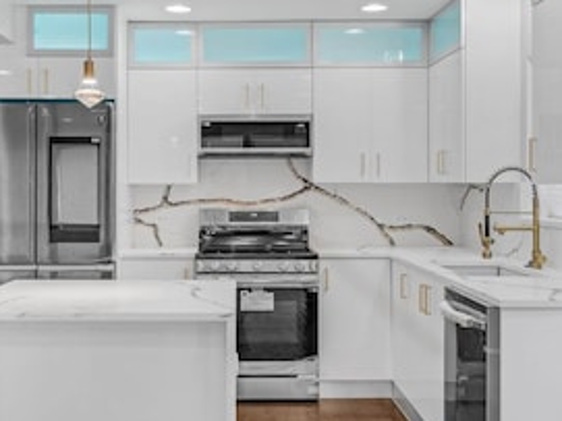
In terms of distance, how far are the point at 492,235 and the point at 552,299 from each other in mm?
1962

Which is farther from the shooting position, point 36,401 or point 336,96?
point 336,96

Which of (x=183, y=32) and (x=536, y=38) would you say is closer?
(x=536, y=38)

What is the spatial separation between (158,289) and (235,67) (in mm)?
2306

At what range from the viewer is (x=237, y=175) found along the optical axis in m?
5.61

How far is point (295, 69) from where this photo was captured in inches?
208

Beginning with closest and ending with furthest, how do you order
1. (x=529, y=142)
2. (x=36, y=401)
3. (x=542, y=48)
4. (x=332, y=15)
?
(x=36, y=401) → (x=542, y=48) → (x=529, y=142) → (x=332, y=15)

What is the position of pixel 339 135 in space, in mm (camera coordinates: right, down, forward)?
(368, -483, 5288)

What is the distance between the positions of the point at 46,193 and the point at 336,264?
1.83m

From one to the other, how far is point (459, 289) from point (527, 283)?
31 cm

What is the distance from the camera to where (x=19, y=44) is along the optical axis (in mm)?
4856

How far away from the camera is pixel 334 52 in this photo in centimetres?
528

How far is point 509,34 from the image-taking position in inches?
175

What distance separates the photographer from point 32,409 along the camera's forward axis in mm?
2893

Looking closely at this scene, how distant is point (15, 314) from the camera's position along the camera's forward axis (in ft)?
8.91

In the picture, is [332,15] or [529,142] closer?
[529,142]

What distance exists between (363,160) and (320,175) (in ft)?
0.97

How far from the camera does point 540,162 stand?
3.49m

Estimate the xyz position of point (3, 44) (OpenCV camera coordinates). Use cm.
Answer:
(-169, -101, 484)

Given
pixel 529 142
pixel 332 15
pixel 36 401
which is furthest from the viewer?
pixel 332 15

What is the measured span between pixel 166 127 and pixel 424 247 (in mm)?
1911

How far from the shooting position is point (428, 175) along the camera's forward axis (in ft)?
17.4

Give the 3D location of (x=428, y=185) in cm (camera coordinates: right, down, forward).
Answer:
(101, -17, 571)
